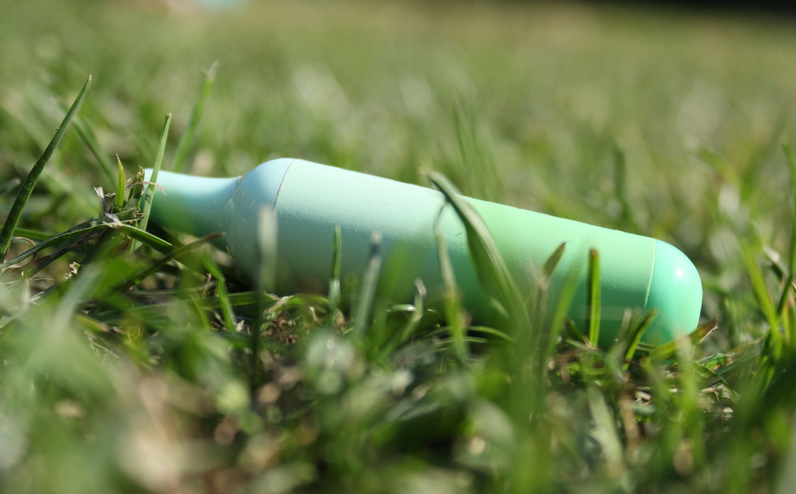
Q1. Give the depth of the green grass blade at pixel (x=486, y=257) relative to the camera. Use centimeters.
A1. 17.2

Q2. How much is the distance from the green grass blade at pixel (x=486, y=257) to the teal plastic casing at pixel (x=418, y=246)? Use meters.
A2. 0.013

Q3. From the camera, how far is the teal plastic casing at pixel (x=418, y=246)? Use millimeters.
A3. 177

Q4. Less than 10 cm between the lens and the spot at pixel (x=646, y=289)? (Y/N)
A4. N

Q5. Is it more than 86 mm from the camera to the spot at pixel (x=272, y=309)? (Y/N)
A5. Y

